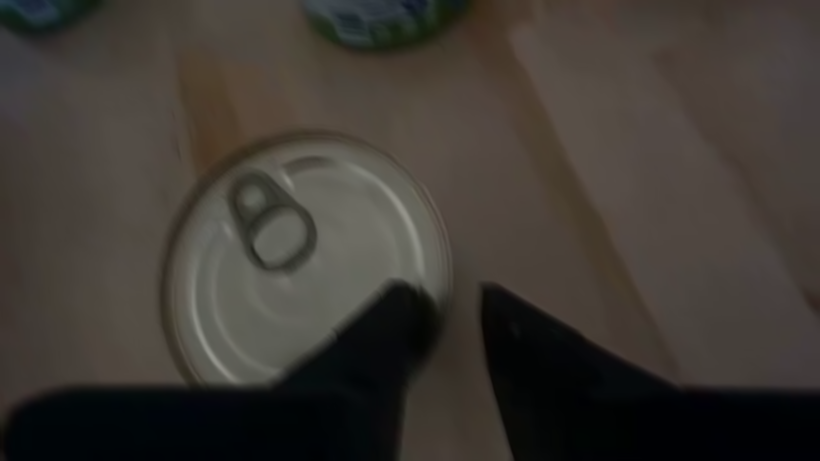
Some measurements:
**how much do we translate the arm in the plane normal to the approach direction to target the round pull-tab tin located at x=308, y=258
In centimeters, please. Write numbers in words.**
Four centimetres left, one centimetre up.

